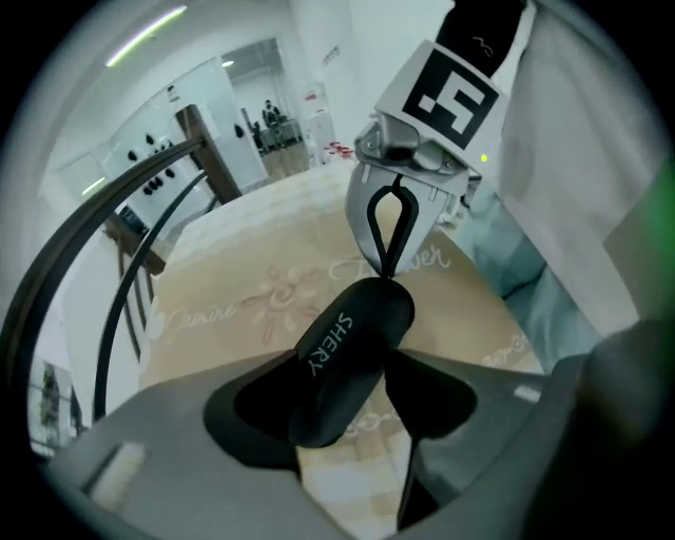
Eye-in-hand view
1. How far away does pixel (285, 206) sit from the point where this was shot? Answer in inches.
About 12.5 in.
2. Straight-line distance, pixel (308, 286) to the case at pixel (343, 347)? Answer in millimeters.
About 110 mm.
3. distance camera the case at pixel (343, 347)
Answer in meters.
About 0.097 m.
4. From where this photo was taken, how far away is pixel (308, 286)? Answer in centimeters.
About 19.5 cm.
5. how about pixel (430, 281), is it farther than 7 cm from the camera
Yes.
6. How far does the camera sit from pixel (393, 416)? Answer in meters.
About 0.105 m.
